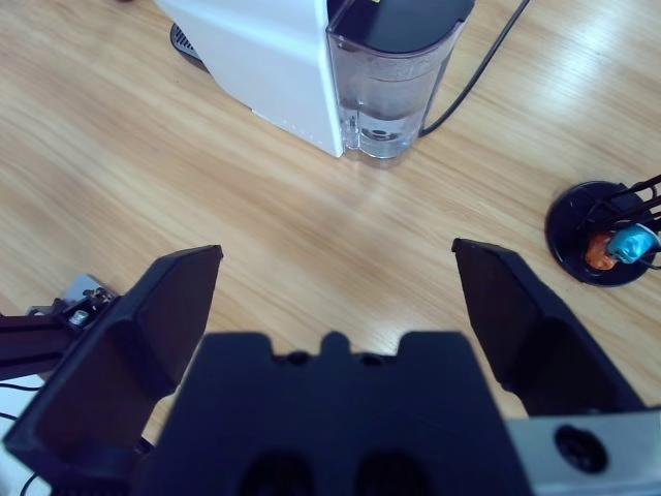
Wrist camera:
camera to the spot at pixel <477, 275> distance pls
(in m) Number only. 0.104
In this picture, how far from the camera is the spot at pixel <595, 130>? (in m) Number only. 0.332
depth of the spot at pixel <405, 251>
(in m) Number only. 0.335
